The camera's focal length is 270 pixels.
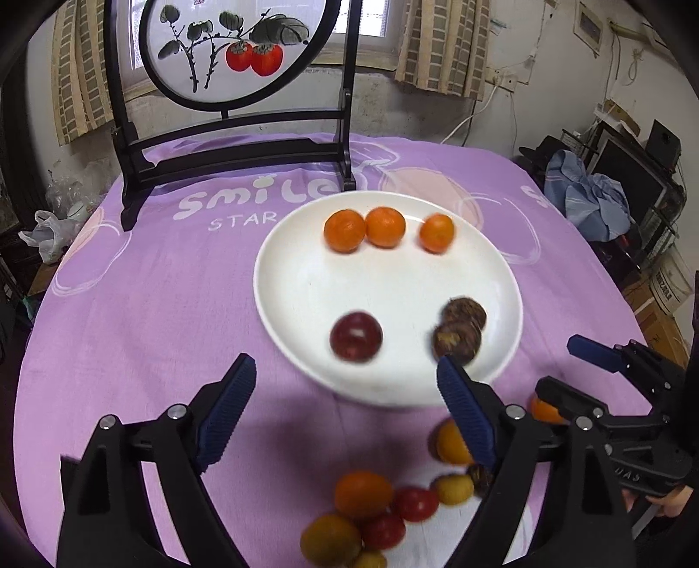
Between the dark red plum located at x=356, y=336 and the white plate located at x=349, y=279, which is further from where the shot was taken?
the white plate
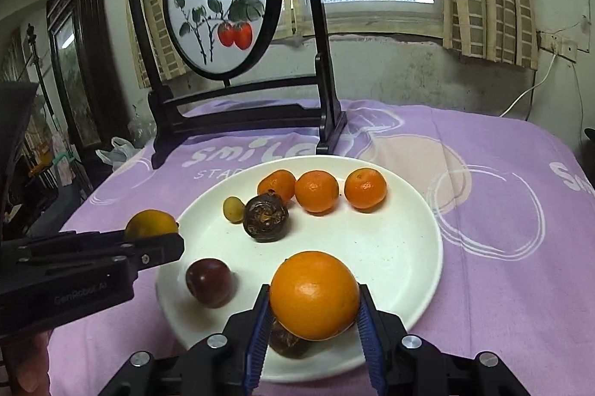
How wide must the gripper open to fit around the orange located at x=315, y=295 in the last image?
3.5 centimeters
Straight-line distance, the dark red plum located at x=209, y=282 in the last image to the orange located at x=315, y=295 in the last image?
12.6 centimeters
